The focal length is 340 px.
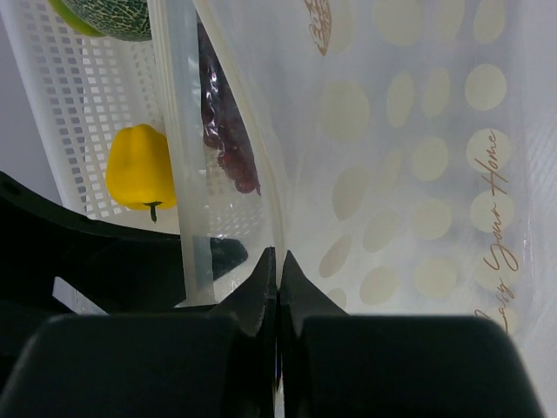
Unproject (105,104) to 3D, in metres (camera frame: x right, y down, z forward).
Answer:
(-0.199, -0.119, 0.398)

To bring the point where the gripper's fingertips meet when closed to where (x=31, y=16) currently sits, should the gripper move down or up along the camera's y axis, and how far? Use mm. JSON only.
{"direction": "up", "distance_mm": 218}

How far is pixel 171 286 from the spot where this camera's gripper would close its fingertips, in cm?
6.6

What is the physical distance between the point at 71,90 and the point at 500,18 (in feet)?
1.315

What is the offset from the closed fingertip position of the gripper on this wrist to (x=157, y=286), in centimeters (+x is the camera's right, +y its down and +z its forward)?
(-6.0, 2.1, 2.8)

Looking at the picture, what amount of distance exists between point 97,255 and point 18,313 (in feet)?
0.190

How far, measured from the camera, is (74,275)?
0.514 ft

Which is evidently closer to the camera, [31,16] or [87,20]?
[87,20]

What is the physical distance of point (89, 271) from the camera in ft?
0.519

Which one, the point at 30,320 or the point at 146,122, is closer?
the point at 30,320

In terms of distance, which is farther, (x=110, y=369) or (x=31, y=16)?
(x=31, y=16)

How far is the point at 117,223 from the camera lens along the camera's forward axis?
1.299 feet

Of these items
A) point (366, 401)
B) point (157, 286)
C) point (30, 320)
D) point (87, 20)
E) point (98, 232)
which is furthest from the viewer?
point (87, 20)

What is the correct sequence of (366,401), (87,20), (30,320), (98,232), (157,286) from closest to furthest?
1. (366,401)
2. (30,320)
3. (98,232)
4. (157,286)
5. (87,20)

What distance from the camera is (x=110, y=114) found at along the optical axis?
400mm

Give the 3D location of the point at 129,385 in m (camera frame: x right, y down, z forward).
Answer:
(-0.014, 0.016, 0.031)

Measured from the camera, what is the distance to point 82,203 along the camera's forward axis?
37.2cm

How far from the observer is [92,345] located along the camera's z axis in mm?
34

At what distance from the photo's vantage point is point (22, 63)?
347mm

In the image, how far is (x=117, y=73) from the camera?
0.403 meters

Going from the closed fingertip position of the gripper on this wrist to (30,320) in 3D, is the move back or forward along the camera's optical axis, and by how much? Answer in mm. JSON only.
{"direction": "back", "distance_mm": 49}

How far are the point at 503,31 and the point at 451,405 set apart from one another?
26.2cm

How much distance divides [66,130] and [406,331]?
42.3cm

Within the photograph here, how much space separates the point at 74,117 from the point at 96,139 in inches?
1.19

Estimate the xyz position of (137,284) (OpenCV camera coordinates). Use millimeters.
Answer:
(-70, 38, 172)

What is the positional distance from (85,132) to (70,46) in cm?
9.5

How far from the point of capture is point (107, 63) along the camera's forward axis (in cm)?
40.0
